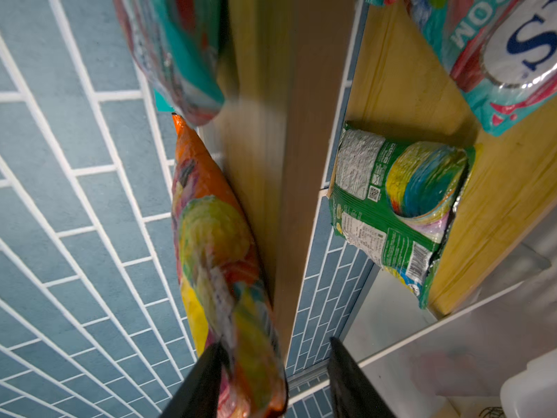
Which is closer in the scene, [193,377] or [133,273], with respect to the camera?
[193,377]

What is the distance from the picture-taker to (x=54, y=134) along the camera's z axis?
19.6cm

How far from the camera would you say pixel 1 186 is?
0.199 metres

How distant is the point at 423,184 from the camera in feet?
0.612

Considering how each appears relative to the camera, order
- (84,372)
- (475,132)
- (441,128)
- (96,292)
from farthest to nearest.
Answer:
(84,372)
(96,292)
(441,128)
(475,132)

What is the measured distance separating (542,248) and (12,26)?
51.2 centimetres

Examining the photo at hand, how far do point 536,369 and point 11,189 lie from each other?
1.595 ft

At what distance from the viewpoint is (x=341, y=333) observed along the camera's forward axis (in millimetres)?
769

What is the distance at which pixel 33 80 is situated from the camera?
0.172 metres

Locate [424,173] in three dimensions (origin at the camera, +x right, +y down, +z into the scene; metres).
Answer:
(0.111, -0.025, 0.186)

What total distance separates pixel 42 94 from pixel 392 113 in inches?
11.64

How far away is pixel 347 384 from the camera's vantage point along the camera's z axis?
0.069 metres

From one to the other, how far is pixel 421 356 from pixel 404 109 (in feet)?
1.493

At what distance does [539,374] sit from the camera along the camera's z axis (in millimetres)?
204

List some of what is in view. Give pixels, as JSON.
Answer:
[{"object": "pink-yellow packet", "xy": [220, 253]}]

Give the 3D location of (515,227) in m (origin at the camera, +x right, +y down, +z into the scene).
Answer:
(0.156, 0.011, 0.160)

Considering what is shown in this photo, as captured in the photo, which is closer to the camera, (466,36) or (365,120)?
(466,36)

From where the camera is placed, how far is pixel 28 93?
0.576ft
